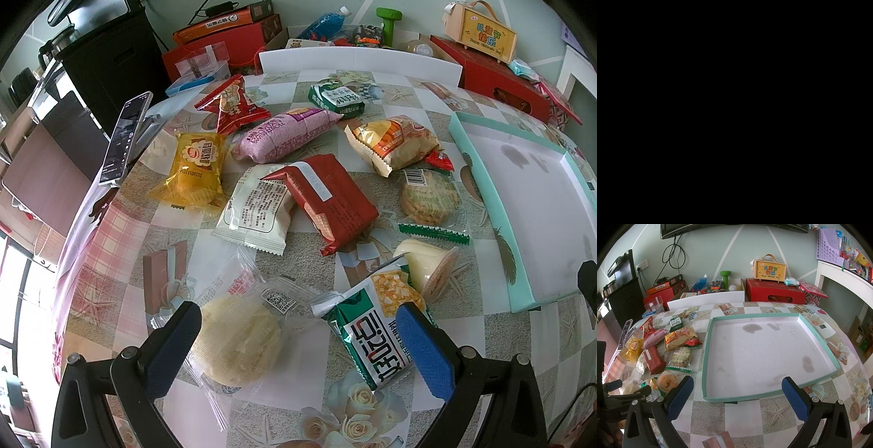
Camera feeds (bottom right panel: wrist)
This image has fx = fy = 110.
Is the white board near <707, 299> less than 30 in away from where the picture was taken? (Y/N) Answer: Y
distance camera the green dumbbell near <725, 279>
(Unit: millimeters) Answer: Looks like 609 mm.
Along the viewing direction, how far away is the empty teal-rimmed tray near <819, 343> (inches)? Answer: I'd say 8.9 in.
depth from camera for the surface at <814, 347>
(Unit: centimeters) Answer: Roughly 23.8 cm.
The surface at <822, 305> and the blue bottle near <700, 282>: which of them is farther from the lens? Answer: The surface at <822, 305>, it's more distant.
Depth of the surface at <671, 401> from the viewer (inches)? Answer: That's 2.4 in.
